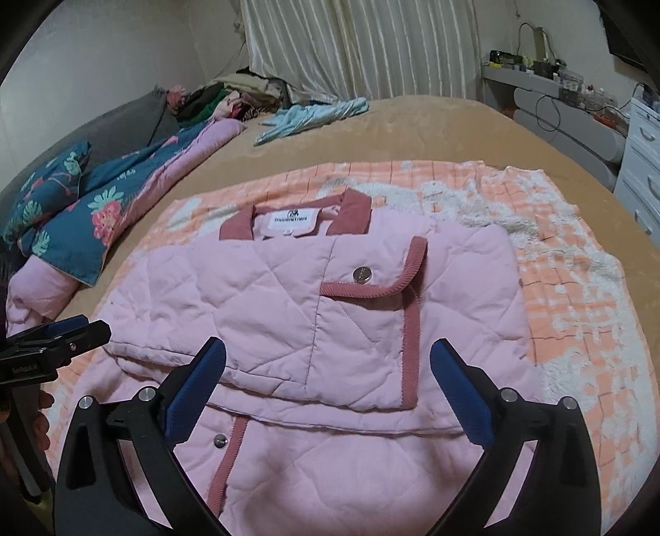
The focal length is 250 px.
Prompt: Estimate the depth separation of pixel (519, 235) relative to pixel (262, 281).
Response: 56 mm

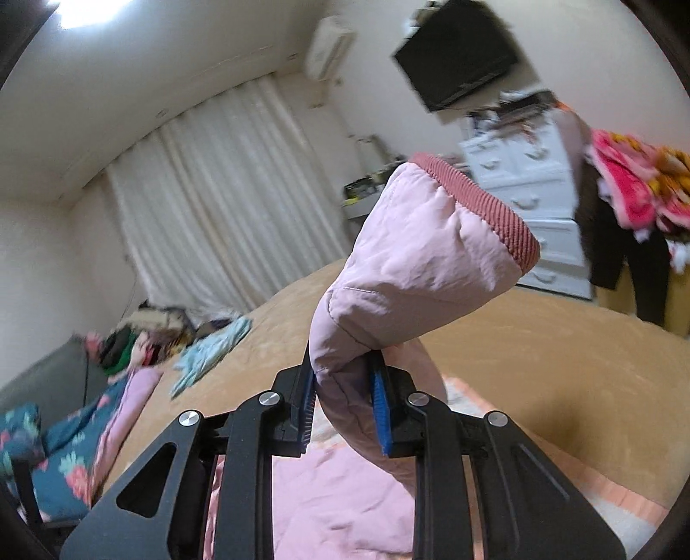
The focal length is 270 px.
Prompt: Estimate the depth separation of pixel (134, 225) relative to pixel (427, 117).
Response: 582 mm

